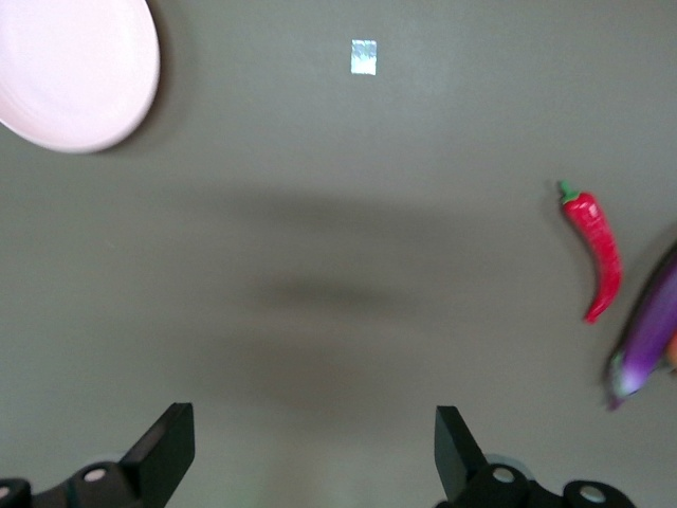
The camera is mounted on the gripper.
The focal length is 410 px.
<question>Rotate this picture by 180°. Which side is the small pale scrap seen at (363, 58) on relative to the red chili pepper seen at (582, 206), right or left?</question>
<answer>right</answer>
<question>To slide the pink plate seen at (78, 58) to the nearest side edge of the photo, which way should it move, right or left?</question>
<answer>left</answer>
<question>To tow the small pale scrap seen at (363, 58) over to the red chili pepper seen at (582, 206), which way should the robot drag it, left or right?</question>
<answer>right</answer>
